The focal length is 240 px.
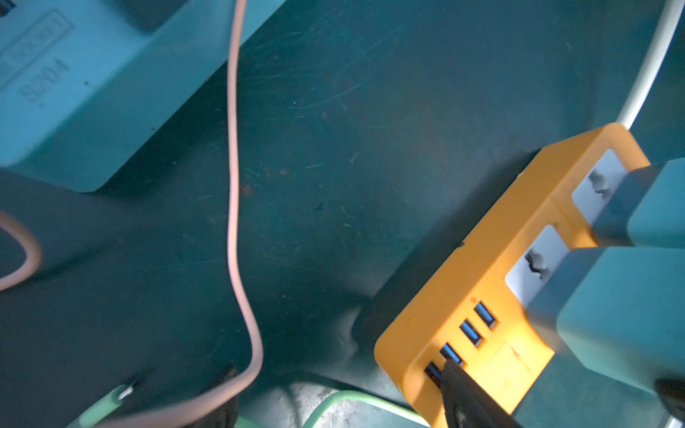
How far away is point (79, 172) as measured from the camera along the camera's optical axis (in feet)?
0.282

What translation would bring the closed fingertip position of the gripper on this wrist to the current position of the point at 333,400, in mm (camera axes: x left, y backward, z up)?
(2, -19, -25)

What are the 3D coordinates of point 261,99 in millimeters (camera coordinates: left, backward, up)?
(36, -111, 57)

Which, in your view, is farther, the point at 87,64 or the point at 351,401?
the point at 351,401

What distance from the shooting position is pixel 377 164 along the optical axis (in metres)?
0.122

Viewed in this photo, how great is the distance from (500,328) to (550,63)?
152 millimetres

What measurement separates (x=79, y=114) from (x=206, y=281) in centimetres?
6.7

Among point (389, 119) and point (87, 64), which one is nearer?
point (87, 64)

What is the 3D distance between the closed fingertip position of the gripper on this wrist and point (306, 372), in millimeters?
26

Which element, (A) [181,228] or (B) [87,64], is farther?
(A) [181,228]

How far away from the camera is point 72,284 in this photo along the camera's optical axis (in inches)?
3.78

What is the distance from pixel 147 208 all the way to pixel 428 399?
0.136 meters

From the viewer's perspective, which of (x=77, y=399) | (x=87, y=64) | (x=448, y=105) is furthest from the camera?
(x=448, y=105)

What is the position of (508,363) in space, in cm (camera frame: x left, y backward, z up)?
(-7.2, -10.0, -5.2)

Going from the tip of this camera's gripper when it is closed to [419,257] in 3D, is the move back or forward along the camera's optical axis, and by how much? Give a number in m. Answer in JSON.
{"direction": "forward", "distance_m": 0.030}

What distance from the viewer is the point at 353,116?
12.0 cm

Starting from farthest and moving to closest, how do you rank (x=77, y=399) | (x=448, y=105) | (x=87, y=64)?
(x=448, y=105) → (x=77, y=399) → (x=87, y=64)

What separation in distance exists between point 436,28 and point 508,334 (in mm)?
147

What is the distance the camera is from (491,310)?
100 mm

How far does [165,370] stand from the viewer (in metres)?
0.102

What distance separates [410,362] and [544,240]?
77mm

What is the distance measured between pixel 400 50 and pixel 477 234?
0.323 ft

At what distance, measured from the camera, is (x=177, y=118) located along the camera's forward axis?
0.104 metres

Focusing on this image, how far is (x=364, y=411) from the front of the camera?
0.388 feet

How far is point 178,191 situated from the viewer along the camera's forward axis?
10.4 cm

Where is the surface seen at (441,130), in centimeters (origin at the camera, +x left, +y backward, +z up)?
(-5.6, -12.9, 5.1)

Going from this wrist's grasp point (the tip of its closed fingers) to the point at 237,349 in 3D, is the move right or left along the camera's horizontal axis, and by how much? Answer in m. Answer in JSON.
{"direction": "left", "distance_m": 0.045}
